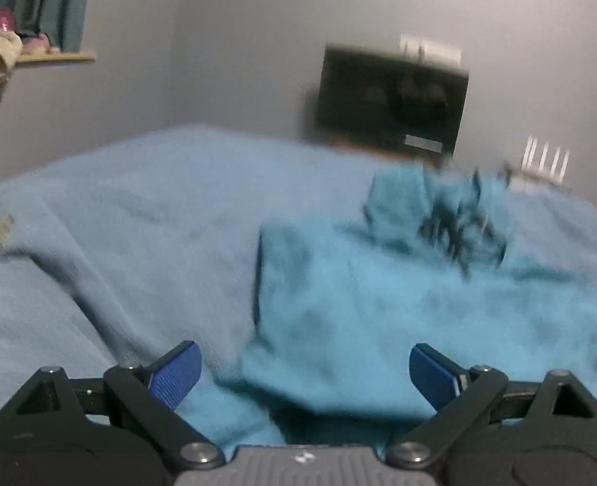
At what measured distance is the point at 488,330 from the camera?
0.38 m

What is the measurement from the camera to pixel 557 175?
1705 millimetres

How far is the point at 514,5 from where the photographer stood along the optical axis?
4.710ft

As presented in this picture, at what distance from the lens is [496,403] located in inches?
2.99

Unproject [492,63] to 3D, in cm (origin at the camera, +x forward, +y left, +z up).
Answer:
(162.3, -109.9, 104.0)

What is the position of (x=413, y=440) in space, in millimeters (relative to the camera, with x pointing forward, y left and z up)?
(61, -23, -40)

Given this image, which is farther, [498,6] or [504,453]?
[498,6]

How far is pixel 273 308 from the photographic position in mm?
340

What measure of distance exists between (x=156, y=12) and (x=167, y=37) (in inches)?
8.28

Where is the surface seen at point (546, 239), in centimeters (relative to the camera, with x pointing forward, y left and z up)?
(63.6, -53.7, 1.3)

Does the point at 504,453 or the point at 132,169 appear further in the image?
the point at 132,169

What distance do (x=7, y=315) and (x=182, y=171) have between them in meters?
0.54

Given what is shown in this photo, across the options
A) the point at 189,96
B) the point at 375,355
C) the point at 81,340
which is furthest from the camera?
the point at 189,96

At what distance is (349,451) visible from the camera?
0.193 feet

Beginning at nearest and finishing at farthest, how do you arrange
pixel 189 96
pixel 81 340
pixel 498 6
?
pixel 81 340 < pixel 498 6 < pixel 189 96

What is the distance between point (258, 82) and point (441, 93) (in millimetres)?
1074

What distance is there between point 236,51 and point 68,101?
3.480ft

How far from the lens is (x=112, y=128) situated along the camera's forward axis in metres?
1.88

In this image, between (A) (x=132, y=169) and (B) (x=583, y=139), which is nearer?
(A) (x=132, y=169)

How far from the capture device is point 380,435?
0.776 ft

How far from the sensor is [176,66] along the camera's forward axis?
2.12 metres

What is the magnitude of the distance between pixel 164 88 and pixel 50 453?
8.279ft

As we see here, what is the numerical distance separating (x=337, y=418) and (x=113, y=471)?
231mm
